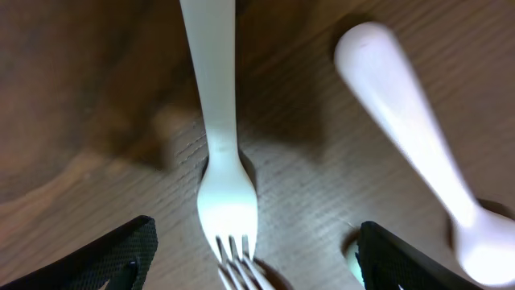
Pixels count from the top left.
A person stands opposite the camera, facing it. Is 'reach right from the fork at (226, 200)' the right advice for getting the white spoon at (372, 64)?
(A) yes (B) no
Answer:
B
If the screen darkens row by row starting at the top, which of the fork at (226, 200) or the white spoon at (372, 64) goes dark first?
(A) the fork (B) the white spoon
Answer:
B
